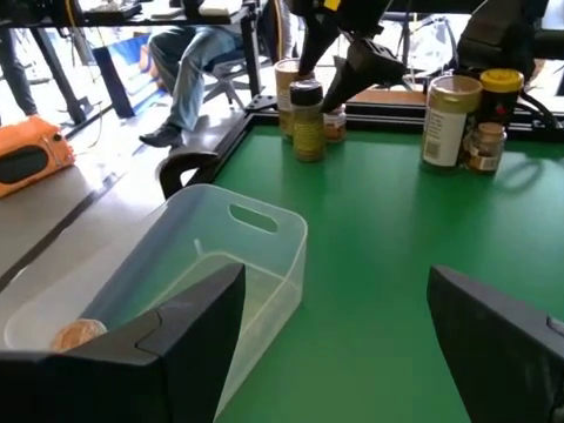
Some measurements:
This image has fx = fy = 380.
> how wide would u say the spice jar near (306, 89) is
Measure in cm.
about 3.9 centimeters
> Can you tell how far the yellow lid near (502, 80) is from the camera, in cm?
about 44.0 centimeters
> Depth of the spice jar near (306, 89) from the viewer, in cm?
about 47.8 centimeters
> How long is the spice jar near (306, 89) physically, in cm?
about 10.7 centimeters
